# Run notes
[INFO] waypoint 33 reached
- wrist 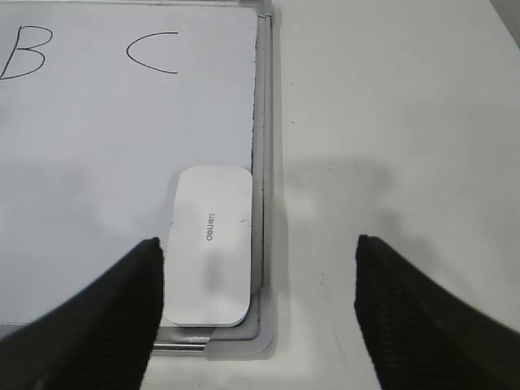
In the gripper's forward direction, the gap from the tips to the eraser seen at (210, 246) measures 148 mm.
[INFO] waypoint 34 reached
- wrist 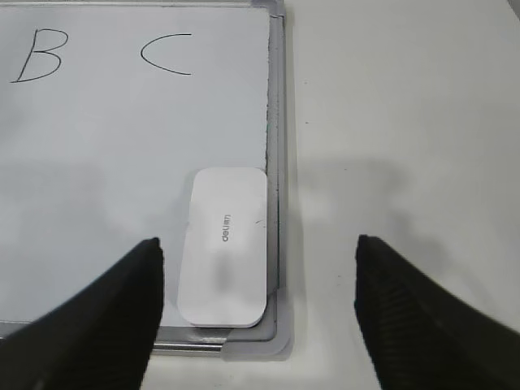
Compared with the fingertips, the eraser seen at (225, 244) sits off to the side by 22 mm left.
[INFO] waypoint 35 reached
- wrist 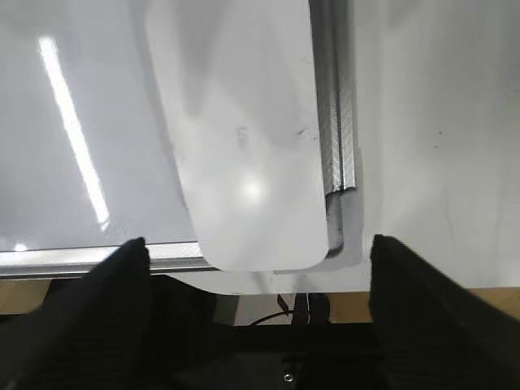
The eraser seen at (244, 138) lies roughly 62 mm from the fingertips.
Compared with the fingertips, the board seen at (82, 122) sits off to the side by 87 mm left.
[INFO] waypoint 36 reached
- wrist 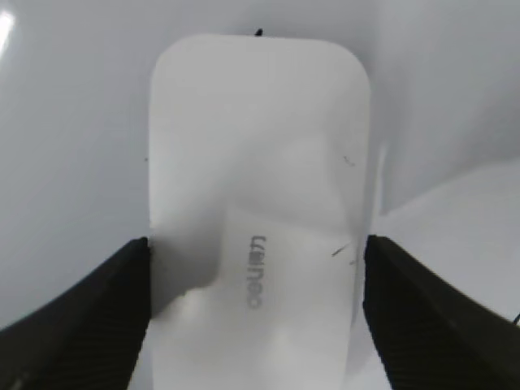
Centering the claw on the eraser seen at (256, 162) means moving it 0 mm left and 32 mm up.
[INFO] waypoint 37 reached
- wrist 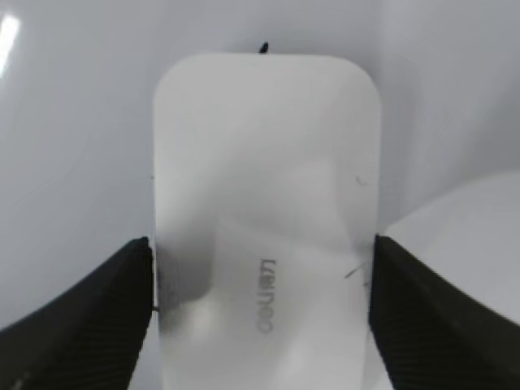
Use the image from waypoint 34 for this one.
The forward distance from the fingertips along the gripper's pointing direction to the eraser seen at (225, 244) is 149 mm.
